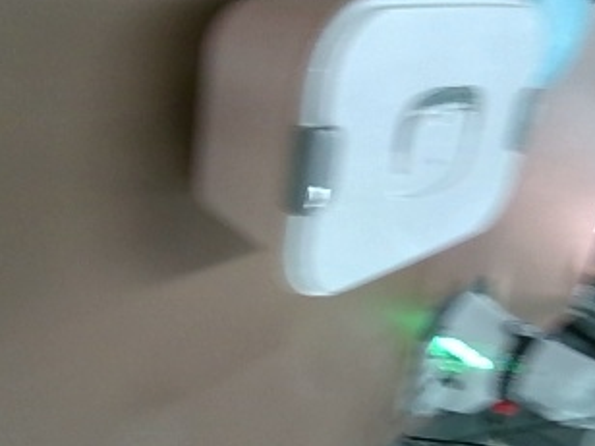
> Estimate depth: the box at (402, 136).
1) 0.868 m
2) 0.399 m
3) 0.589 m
3
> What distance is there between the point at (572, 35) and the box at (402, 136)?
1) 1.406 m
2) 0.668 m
2
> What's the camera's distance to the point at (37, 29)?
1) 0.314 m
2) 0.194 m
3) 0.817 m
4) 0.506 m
4
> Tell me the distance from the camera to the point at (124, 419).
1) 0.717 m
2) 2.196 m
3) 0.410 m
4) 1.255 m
1
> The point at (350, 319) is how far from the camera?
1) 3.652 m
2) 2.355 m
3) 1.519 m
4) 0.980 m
4
